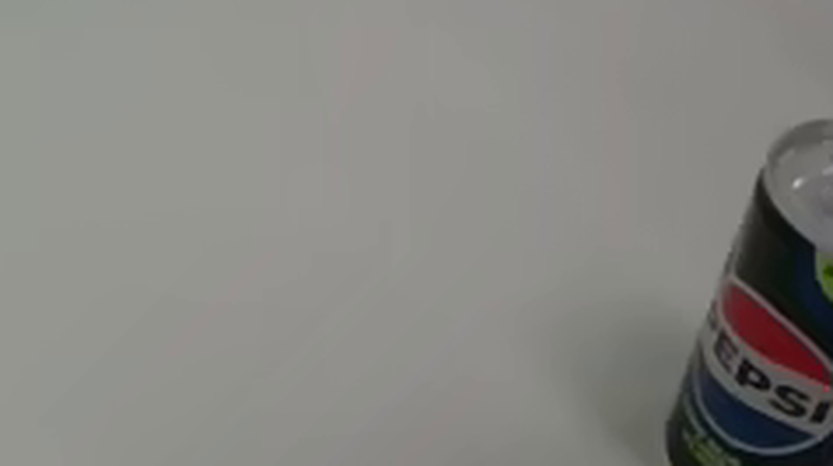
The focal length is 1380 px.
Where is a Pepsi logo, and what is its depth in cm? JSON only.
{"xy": [761, 383], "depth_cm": 33.5}
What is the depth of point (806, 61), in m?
0.545
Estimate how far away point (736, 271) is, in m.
0.336
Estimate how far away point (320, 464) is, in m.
0.364
